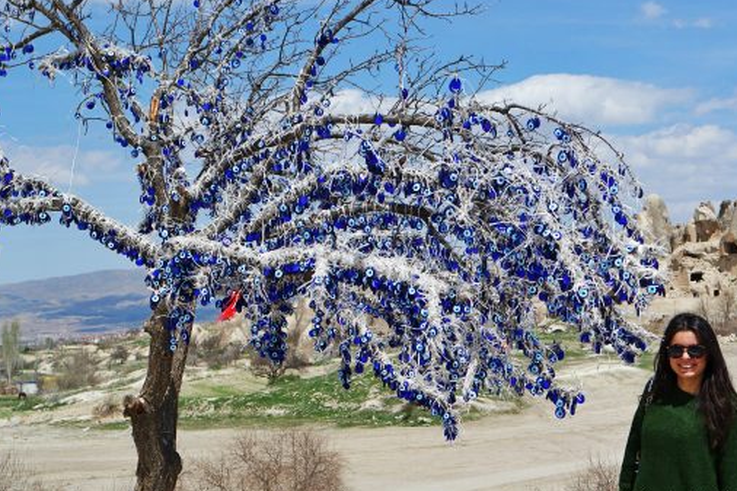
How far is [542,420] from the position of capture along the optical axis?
90.5 feet

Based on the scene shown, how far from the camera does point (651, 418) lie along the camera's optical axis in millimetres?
4942

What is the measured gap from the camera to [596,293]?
7782 mm

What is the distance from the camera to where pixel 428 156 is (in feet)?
28.4

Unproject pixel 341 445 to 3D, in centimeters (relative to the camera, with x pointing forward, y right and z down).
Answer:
(2499, -56, 417)

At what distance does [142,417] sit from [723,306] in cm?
3680

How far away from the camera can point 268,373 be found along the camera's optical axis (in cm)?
3545

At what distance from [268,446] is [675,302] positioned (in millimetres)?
32560

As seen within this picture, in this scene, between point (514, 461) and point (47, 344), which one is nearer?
point (514, 461)

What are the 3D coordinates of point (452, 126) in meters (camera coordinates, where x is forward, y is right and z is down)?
(8.52, 0.60, -0.85)

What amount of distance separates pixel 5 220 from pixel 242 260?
8.17 ft

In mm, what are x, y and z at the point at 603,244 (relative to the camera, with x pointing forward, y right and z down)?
(8385, 1655, -10)

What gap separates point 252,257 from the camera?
26.3 feet

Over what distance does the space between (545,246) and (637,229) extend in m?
1.04

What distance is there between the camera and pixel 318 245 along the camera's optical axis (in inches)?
317

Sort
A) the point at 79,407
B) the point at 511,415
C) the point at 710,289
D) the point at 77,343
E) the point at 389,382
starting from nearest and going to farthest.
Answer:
the point at 389,382
the point at 511,415
the point at 79,407
the point at 710,289
the point at 77,343

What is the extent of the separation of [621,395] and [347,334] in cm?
2348

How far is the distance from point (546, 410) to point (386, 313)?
20029 millimetres

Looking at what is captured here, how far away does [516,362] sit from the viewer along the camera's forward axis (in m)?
9.35

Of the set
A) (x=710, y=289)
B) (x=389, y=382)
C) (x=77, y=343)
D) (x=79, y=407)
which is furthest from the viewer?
(x=77, y=343)

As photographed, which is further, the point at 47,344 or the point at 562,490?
the point at 47,344

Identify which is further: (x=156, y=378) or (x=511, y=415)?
(x=511, y=415)

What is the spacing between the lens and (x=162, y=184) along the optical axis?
972cm
